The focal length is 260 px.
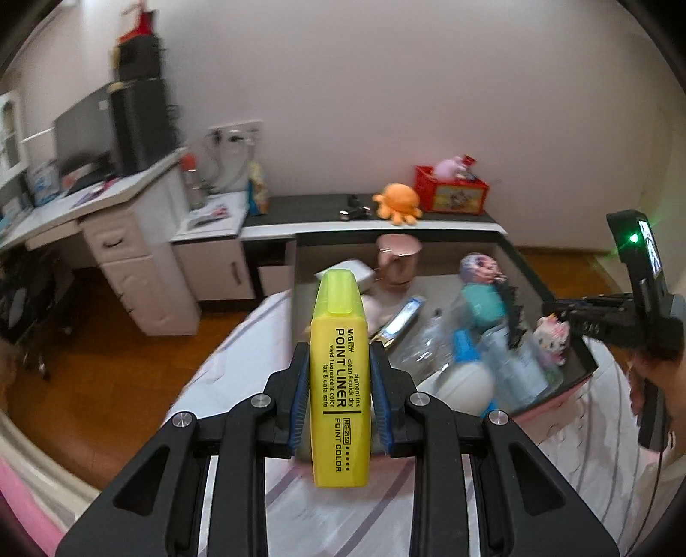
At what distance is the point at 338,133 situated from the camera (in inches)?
41.34

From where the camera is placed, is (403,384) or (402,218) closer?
(403,384)

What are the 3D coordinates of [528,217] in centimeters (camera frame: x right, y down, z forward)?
(130.2, -44.4, 141.6)

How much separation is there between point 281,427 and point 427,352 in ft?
0.608

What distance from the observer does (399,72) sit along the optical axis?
86.5 centimetres

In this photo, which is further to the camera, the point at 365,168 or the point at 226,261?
the point at 365,168

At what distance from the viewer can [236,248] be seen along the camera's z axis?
3.140ft

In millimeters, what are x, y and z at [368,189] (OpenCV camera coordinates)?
(158, -460, 1251)

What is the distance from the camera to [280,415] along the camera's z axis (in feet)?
0.229

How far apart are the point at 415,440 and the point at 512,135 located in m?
1.616

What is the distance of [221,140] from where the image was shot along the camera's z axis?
3.243 feet

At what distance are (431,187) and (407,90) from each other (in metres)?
0.470

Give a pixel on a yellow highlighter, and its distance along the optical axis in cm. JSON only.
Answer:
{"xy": [340, 377], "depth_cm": 9.8}

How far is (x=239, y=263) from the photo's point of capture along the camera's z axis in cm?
100.7

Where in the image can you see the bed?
[343, 514]

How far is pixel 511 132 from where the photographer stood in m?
1.038

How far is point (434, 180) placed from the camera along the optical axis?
3.410 ft

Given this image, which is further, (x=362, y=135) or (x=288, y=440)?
(x=362, y=135)

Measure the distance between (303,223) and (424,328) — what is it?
84.2cm
